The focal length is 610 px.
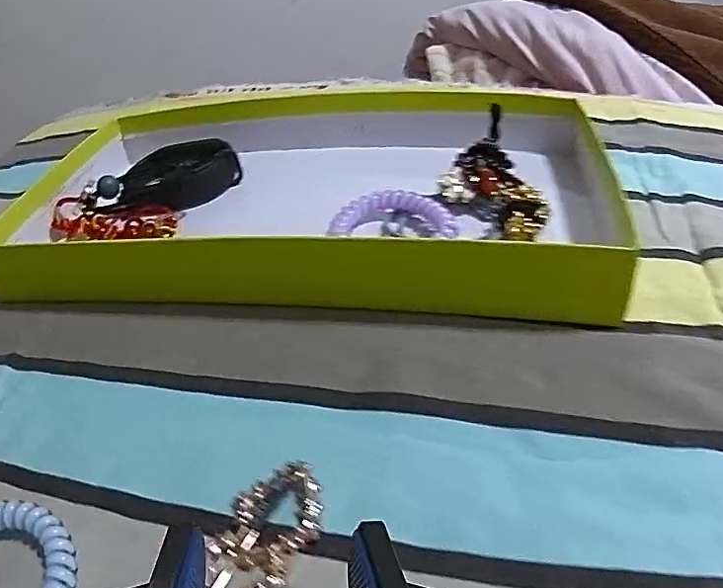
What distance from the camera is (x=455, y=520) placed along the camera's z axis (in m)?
0.154

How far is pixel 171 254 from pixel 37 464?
92 millimetres

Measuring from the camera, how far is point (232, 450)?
179 mm

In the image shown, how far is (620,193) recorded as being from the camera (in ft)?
0.720

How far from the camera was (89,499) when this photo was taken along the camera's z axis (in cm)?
16.6

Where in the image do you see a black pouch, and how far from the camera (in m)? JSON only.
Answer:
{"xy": [188, 171], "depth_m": 0.300}

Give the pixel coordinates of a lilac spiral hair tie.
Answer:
(390, 208)

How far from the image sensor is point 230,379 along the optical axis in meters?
0.203

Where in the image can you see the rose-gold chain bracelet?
[272, 542]

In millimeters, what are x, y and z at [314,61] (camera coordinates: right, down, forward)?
(-90, -525, 1300)

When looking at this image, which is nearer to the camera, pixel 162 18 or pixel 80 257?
pixel 80 257

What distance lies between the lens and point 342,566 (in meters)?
0.146

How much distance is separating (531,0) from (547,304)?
605 mm

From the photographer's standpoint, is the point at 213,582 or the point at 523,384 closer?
the point at 213,582

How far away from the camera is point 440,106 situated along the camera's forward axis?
1.067 feet

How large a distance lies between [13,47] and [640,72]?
1173mm

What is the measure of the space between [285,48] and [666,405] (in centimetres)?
125.8

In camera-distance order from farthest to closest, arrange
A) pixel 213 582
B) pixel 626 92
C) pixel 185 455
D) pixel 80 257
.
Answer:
pixel 626 92 > pixel 80 257 > pixel 185 455 > pixel 213 582

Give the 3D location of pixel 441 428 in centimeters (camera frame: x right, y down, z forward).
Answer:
(2.5, 4.0, 18.0)

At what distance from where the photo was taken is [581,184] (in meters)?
0.292
